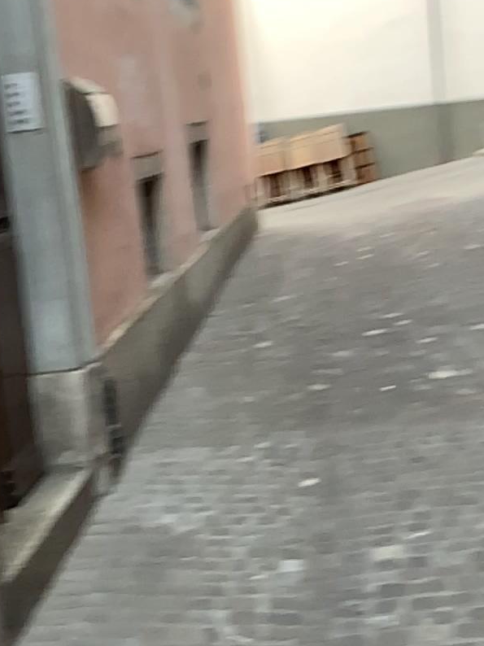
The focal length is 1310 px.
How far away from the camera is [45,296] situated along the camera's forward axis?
4.43 metres

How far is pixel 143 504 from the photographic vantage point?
4489mm

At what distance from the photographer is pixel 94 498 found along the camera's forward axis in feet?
14.8

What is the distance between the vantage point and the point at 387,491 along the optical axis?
4510 millimetres

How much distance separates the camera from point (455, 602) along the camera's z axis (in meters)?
3.56

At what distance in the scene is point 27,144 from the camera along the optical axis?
4.30m
